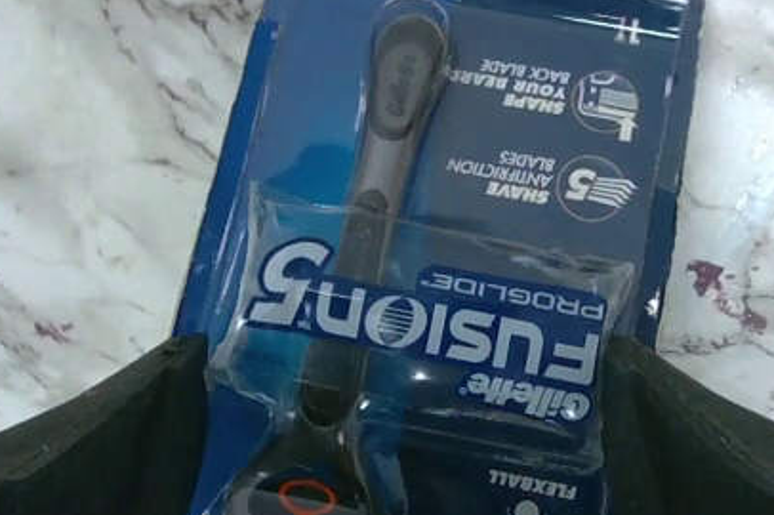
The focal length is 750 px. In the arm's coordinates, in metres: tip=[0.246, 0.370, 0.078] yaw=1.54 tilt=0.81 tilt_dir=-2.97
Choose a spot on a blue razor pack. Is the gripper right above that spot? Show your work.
Blue razor pack: pixel (441, 206)
Spot straight below the gripper: (421, 346)
Offset right in the picture ≈ 0.000 m
Offset up in the picture ≈ 0.029 m
Picture right, in the arm's axes = (cos(yaw), sin(yaw)) = (cos(1.54), sin(1.54)) = (0.031, 1.000)
Picture up, in the arm's axes = (-sin(yaw), cos(yaw)) = (-1.000, 0.031)
Move = offset right × picture right + offset up × picture up = 0.000 × (0.031, 1.000) + 0.029 × (-1.000, 0.031) = (-0.029, 0.001) m
Target = tip + move = (0.246, 0.370) + (-0.029, 0.001) = (0.217, 0.371) m
Distance to move = √((-0.029)² + 0.001²) = 0.029 m
Lined up (within 0.02 m)? 0.029 ≥ 0.02, so no
